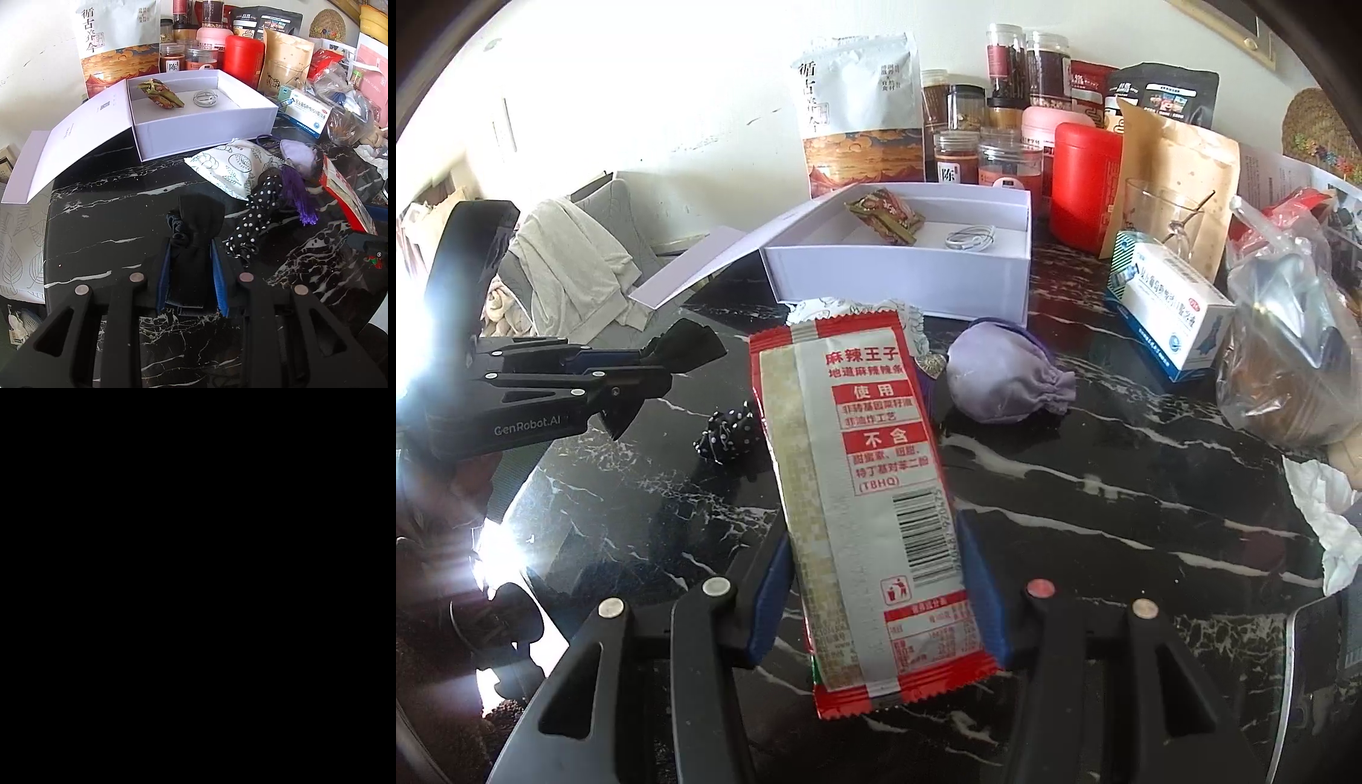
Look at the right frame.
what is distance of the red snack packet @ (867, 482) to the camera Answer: 11.1 cm
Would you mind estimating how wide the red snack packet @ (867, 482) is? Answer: 5.0 cm
